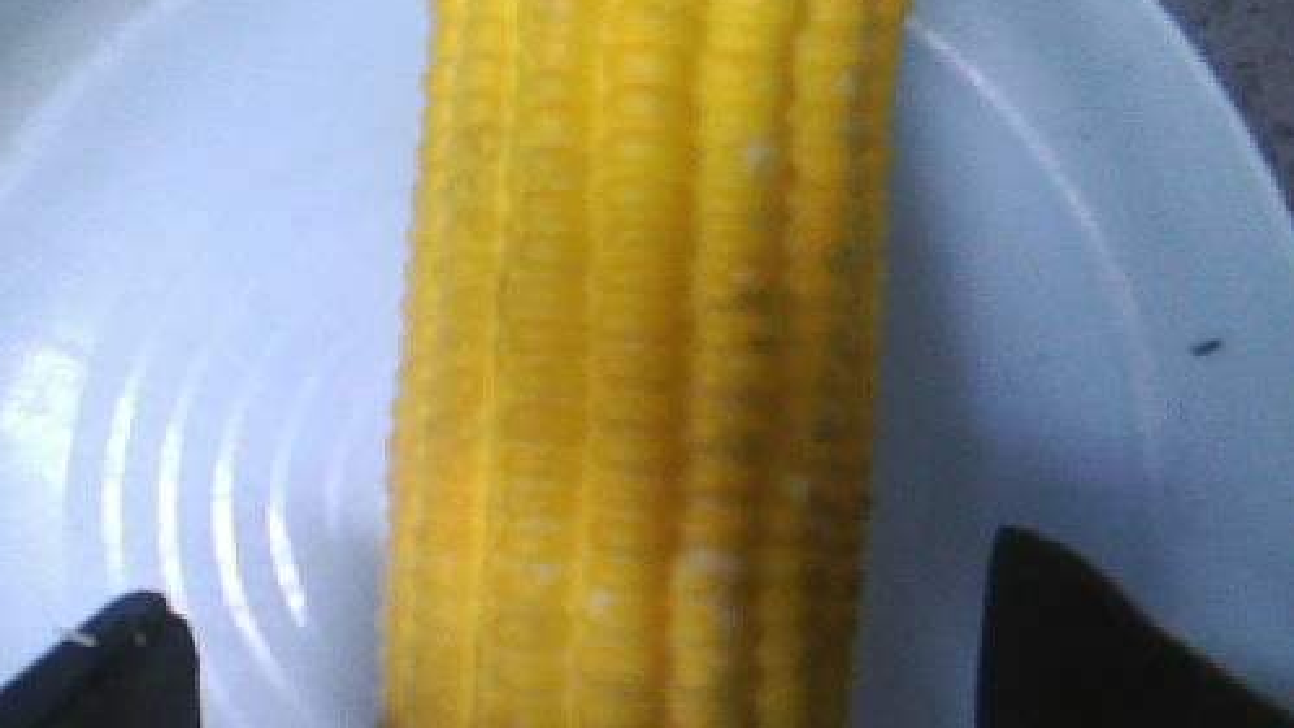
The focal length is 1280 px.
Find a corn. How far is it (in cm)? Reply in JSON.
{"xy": [630, 435], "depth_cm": 10.9}
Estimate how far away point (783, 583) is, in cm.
11.1
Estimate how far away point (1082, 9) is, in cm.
14.9
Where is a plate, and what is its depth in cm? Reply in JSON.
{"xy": [76, 232], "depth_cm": 16.0}
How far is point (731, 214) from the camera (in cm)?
11.2
